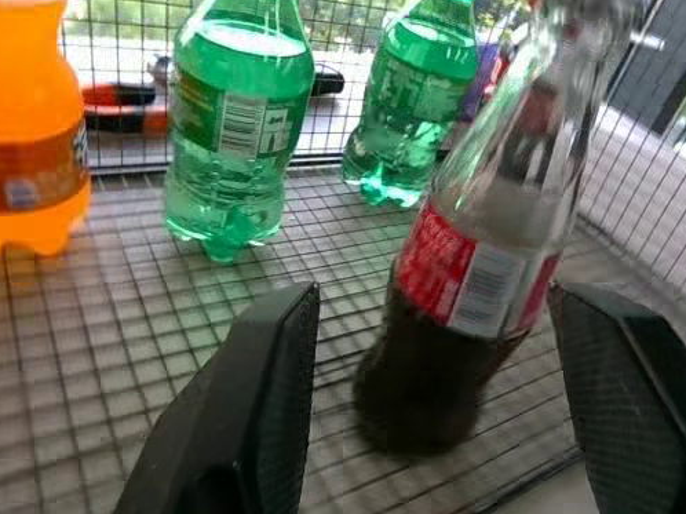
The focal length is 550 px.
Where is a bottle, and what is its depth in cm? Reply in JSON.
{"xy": [424, 61], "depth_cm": 31.1}
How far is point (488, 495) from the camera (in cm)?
21.9
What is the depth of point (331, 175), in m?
0.392
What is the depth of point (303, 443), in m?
0.086
